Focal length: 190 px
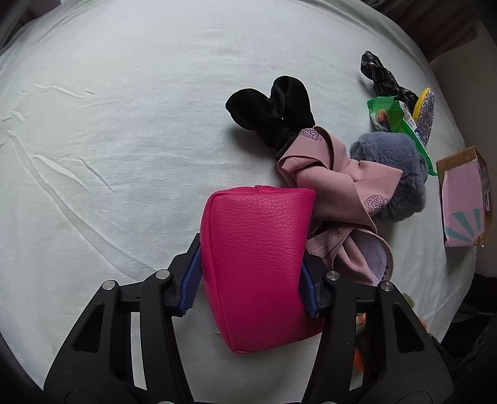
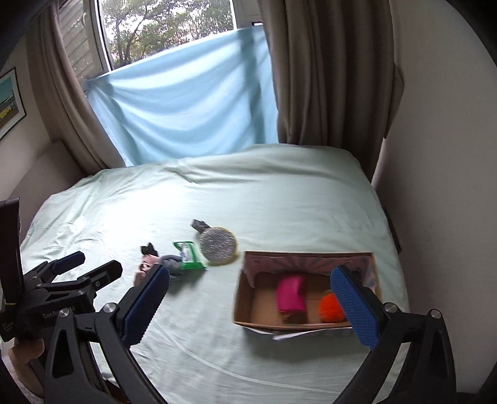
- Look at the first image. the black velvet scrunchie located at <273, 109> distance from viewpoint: 12.6 centimeters
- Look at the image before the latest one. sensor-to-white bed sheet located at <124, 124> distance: 12.7 centimeters
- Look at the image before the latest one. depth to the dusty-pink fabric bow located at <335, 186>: 10.0 centimeters
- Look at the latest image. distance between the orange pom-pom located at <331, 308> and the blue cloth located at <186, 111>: 111.3 centimeters
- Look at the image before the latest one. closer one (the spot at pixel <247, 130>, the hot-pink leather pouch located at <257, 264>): the hot-pink leather pouch located at <257, 264>
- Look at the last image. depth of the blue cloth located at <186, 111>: 94.5 centimeters
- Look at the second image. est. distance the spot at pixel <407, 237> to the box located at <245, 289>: 68.7 centimeters
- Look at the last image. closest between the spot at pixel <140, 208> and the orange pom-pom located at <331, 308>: the orange pom-pom located at <331, 308>
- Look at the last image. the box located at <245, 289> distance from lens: 40.6 centimeters
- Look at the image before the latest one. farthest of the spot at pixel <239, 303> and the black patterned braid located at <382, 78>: the black patterned braid located at <382, 78>
